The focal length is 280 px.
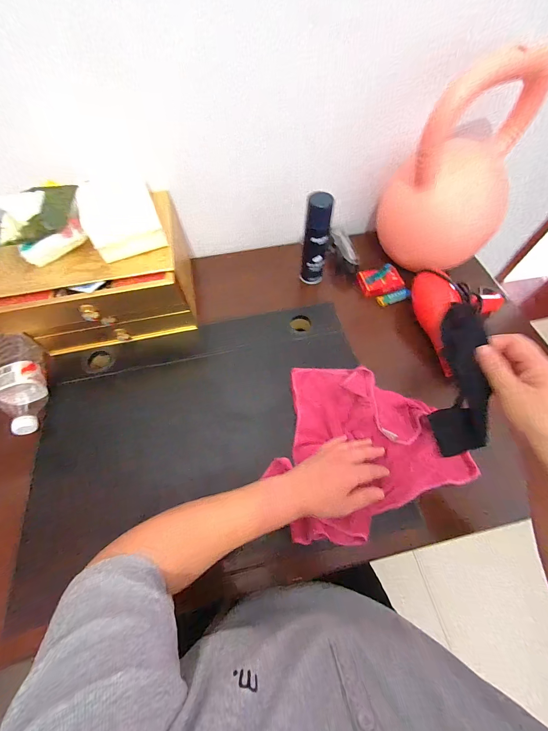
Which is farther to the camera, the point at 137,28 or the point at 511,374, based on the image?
the point at 137,28

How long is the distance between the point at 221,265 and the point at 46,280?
16.49 inches

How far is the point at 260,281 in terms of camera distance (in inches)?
32.55

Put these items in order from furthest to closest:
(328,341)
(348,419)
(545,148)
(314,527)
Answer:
(545,148) → (328,341) → (348,419) → (314,527)

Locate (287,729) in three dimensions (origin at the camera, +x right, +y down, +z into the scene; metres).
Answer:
(0.009, 0.248, 0.193)

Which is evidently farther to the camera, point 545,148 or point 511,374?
point 545,148

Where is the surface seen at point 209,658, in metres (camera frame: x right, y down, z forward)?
(-0.057, 0.260, 0.253)

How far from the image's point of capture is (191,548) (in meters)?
0.314

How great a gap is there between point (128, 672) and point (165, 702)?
0.035 m

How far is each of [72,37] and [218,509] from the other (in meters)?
1.139

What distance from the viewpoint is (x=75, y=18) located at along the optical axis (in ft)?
2.275

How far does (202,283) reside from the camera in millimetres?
796

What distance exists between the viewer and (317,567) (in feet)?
1.871

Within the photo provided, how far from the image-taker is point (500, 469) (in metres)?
0.472

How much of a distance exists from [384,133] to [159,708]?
1.159m

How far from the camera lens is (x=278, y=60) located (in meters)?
0.773

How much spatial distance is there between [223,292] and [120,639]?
0.725 metres

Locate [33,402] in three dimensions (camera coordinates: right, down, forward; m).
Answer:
(-0.426, 0.065, 0.503)

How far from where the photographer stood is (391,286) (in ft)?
2.122

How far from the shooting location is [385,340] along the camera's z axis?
65.1cm

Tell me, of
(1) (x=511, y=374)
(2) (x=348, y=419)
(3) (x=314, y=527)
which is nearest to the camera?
(1) (x=511, y=374)

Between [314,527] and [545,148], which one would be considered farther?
[545,148]

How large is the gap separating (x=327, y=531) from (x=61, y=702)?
319 mm
